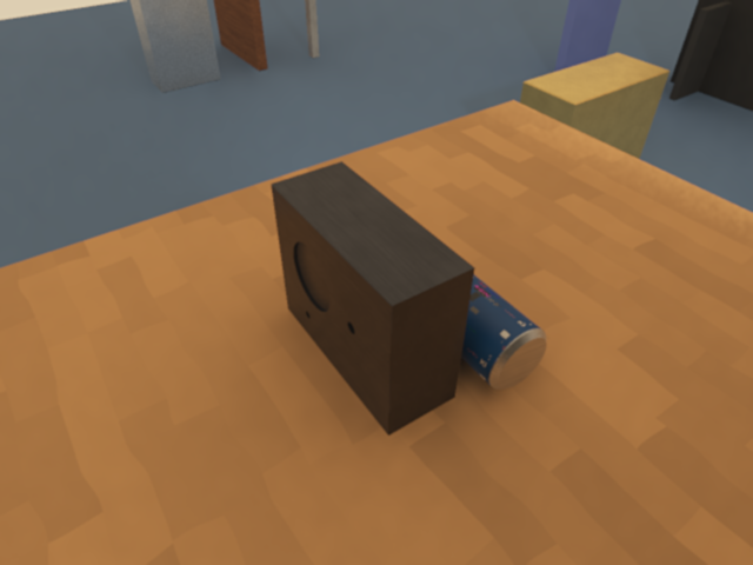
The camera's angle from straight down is 49°.
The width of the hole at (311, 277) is 5.2 cm.
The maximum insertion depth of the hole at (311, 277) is 0.3 cm.
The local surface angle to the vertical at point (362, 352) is 0°.
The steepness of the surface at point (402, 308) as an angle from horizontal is 89°.
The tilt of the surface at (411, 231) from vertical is 90°.
